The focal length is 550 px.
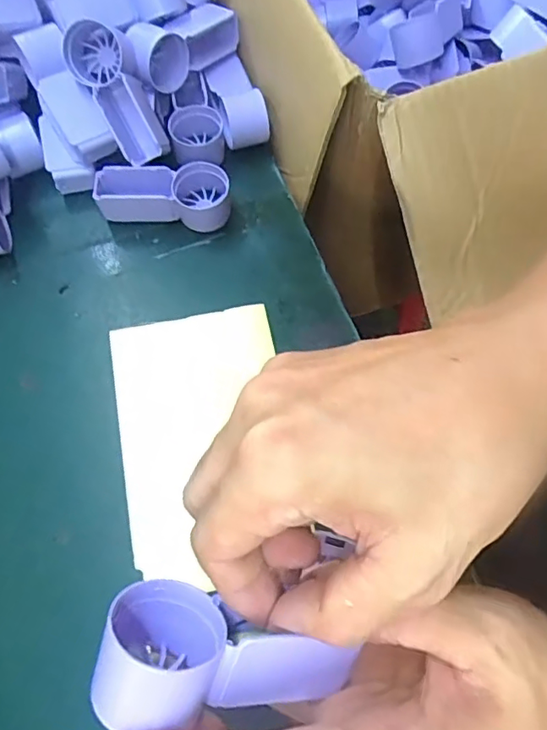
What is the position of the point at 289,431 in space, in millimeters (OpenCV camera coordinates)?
(5, 19, 156)

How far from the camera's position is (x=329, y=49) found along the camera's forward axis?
321 millimetres

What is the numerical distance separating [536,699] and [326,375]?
0.127m

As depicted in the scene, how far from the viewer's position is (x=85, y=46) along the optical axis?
0.384 m

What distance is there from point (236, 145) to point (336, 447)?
0.339 m

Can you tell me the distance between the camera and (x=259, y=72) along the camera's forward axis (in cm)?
41.3

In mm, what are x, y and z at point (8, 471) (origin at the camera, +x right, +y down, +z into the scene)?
(-167, 67, 355)

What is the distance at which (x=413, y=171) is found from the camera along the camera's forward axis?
0.328 meters

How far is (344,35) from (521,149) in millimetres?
257

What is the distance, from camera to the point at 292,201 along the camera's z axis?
42.0 centimetres

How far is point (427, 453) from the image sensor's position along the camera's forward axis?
0.504ft

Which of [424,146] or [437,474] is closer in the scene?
[437,474]

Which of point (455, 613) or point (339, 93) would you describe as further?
point (339, 93)

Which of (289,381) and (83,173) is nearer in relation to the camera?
(289,381)

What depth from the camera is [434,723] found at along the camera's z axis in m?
0.177

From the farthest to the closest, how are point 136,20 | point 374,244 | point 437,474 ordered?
1. point 374,244
2. point 136,20
3. point 437,474

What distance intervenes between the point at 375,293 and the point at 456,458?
488 millimetres

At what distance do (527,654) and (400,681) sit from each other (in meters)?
0.053

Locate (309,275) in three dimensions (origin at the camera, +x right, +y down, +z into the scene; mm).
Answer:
(26, -64, 393)

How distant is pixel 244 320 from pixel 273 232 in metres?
0.075

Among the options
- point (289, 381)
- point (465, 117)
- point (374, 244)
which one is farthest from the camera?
point (374, 244)

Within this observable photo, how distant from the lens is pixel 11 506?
0.348 metres

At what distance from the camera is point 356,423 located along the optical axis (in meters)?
0.156
